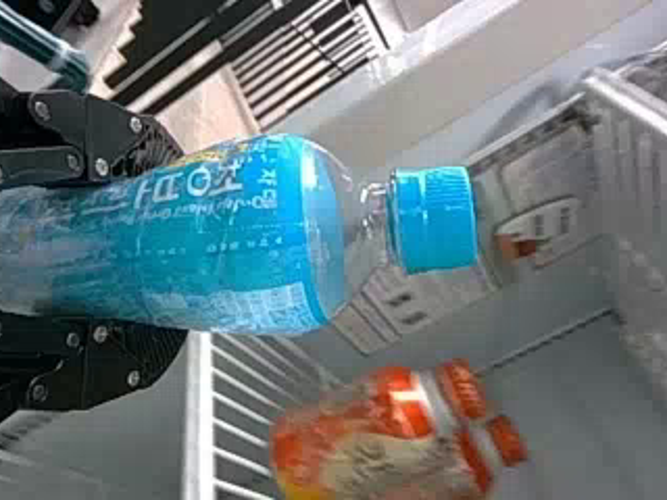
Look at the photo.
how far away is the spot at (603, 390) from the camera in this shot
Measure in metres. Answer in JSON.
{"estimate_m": 0.468}
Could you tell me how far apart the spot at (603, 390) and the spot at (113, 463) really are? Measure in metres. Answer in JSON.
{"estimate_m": 0.523}
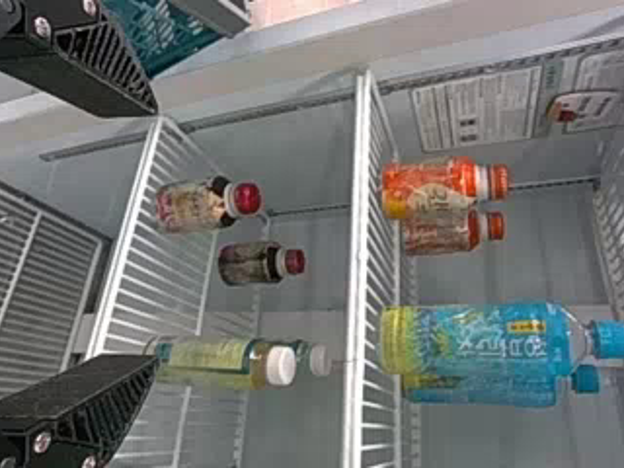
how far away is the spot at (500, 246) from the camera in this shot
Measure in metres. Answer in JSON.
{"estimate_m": 0.683}
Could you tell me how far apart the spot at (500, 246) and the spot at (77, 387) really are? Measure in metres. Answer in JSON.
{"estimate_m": 0.668}
